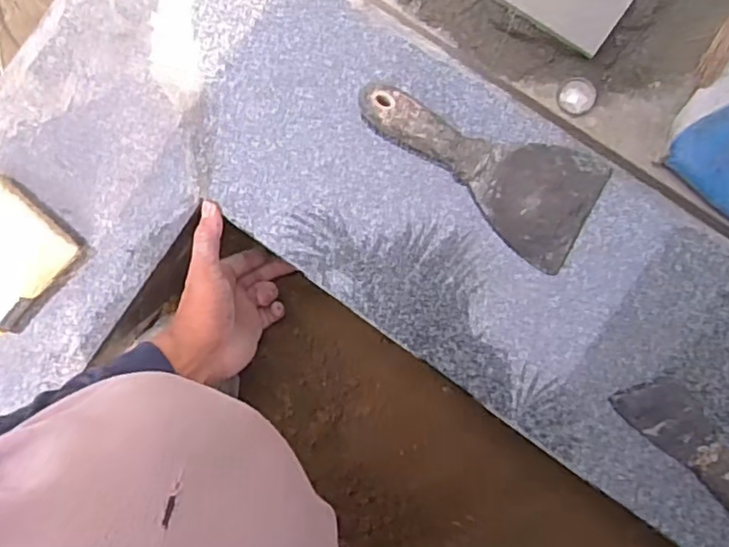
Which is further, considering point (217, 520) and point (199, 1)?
point (199, 1)

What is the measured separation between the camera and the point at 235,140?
519mm

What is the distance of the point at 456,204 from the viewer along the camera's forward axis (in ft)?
1.65

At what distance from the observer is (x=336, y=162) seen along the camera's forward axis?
0.51 metres

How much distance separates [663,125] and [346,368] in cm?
125.8

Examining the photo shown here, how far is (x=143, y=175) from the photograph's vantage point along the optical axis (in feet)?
1.72

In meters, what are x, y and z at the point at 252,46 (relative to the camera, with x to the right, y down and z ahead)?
(-0.094, -0.190, 0.523)

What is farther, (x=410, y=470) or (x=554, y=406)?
(x=410, y=470)

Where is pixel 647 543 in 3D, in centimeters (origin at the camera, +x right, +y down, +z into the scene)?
(24.4, 23.3, 55.9)

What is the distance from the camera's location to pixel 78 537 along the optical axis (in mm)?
174

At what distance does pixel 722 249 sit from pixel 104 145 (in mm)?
501

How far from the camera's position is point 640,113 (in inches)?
60.42

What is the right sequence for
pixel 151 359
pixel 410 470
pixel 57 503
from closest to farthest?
pixel 57 503 < pixel 151 359 < pixel 410 470

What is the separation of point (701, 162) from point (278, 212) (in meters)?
1.31

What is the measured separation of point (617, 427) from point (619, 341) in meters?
0.07

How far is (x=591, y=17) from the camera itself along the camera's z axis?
58.37 inches

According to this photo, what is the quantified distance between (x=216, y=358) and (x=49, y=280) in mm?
153

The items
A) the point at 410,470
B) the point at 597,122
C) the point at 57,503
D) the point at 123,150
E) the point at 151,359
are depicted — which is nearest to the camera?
the point at 57,503

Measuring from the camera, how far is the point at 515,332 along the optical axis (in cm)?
49.4

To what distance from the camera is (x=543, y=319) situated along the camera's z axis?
493 millimetres

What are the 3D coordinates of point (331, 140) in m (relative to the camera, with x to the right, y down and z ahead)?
(-0.027, -0.109, 0.513)

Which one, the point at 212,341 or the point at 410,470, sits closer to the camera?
the point at 212,341

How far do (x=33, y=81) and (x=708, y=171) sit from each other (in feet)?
4.73
